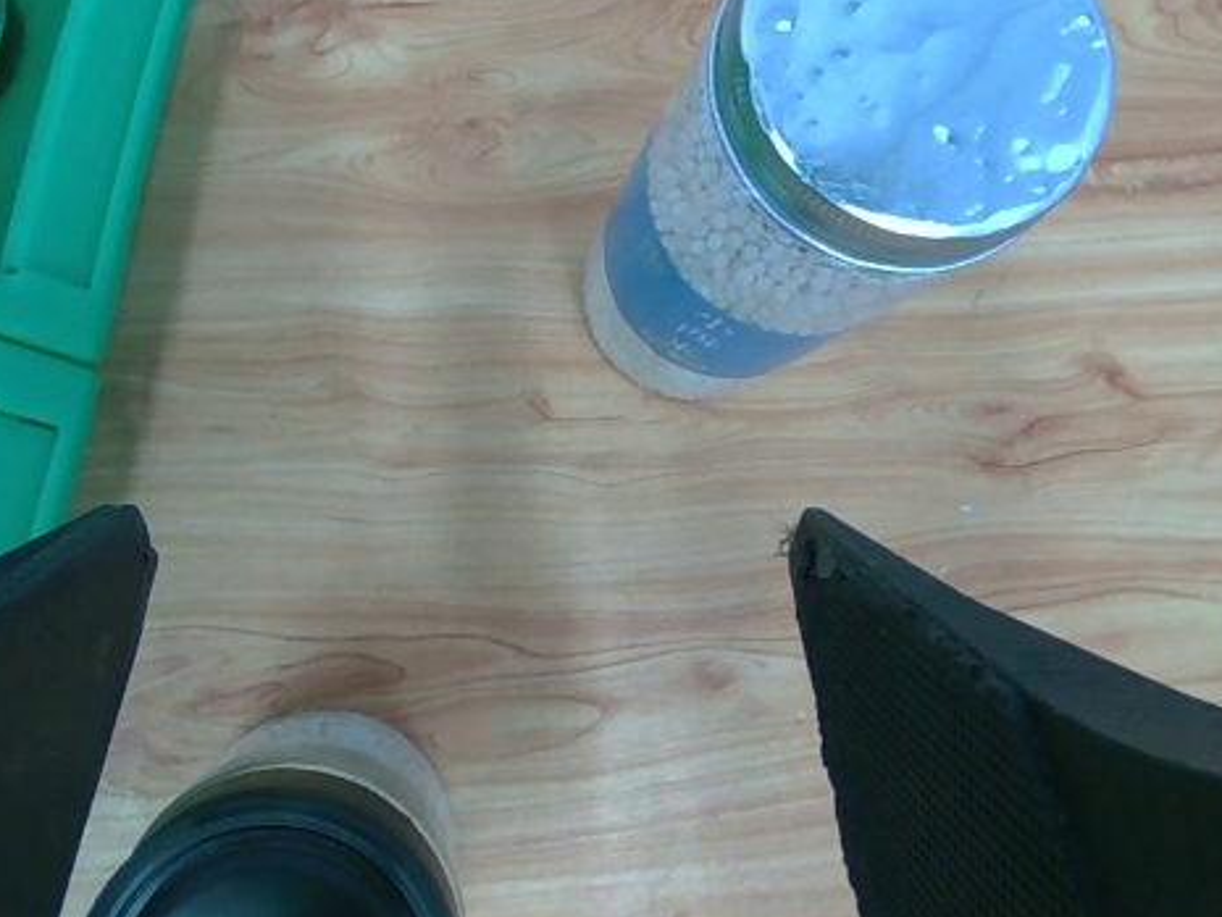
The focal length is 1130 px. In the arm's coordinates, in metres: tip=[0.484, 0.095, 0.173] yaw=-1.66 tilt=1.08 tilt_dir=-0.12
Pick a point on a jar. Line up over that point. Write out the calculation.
Jar: at (879, 130)
Spot straight below the gripper: (446, 584)
Error right in the picture ≈ 0.059 m
Error up in the picture ≈ 0.057 m
Picture right, in the arm's axes = (cos(yaw), sin(yaw)) = (cos(-1.66), sin(-1.66)) = (-0.089, -0.996)
Picture up, in the arm's axes = (-sin(yaw), cos(yaw)) = (0.996, -0.089)
Move = error right * picture right + error up * picture up = 0.059 * (-0.089, -0.996) + 0.057 * (0.996, -0.089) = (0.052, -0.064) m
New position = tip + move = (0.484, 0.095) + (0.052, -0.064) = (0.536, 0.031) m
Length of the move = sqrt(0.052^2 + (-0.064)^2) = 0.082 m
Lined up to begin with (within 0.02 m)? 0.082 >= 0.02, so no
